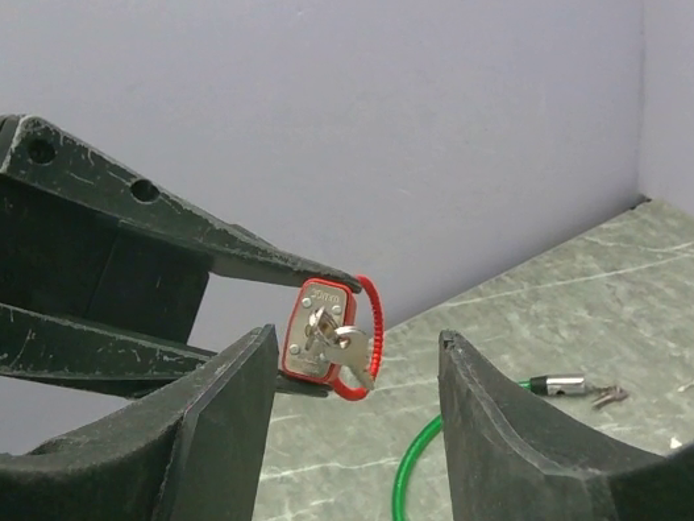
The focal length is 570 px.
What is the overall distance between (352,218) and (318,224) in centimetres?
4.5

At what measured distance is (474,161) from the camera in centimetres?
73.9

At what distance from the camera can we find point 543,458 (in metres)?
0.065

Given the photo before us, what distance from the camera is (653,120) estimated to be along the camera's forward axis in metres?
0.777

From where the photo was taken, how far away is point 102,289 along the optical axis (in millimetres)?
214

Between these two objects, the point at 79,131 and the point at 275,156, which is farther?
the point at 275,156

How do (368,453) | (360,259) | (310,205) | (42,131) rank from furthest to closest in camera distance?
(360,259), (310,205), (368,453), (42,131)

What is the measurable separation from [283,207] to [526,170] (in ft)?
1.117

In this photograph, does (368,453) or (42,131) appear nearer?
(42,131)

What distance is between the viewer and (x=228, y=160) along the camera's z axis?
63.1 cm

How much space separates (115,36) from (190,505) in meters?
0.552

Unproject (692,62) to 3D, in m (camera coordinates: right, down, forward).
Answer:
(0.422, -0.242, 0.676)

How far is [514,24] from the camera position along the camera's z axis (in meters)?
0.663

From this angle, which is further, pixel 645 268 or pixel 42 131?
pixel 645 268

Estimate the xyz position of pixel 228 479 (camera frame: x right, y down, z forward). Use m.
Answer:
(-0.021, 0.039, 0.102)

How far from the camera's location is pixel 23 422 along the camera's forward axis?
2.365 feet

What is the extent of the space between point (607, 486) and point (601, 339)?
0.690 metres

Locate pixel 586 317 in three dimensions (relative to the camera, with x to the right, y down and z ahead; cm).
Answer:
(30.0, 7.1, 69.8)

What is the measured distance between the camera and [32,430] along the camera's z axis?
2.397 feet

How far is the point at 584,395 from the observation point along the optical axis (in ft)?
2.019

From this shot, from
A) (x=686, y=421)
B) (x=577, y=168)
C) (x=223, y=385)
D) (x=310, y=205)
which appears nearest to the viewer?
(x=223, y=385)

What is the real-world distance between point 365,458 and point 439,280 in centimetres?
28.7

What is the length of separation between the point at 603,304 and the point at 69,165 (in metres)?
0.667
